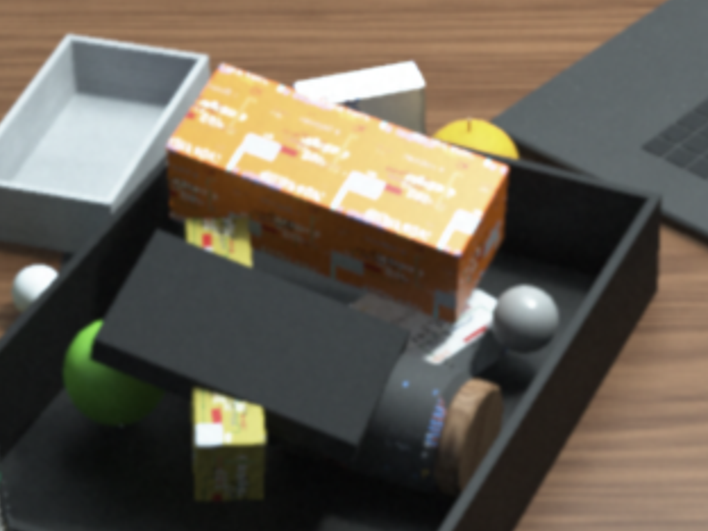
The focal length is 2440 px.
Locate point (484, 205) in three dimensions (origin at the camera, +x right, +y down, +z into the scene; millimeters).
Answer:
(75, -35, 1405)

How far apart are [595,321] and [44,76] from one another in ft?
1.502

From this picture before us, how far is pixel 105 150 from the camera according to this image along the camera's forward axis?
5.451ft

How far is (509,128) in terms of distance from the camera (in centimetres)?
164.7

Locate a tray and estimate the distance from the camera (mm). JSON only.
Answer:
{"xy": [80, 141], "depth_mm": 1671}

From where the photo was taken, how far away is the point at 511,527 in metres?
1.359

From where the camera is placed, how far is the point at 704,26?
173.5 cm

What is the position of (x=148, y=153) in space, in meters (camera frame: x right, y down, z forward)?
(-0.133, -0.073, 1.592)

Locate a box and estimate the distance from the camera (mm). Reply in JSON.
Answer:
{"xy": [250, 343], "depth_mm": 1356}

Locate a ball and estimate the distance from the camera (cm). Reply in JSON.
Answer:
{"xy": [525, 321], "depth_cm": 142.3}

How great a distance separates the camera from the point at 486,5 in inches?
70.45

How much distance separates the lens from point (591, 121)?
1.649m

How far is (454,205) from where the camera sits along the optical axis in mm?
1405

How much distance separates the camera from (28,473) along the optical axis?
1416 mm
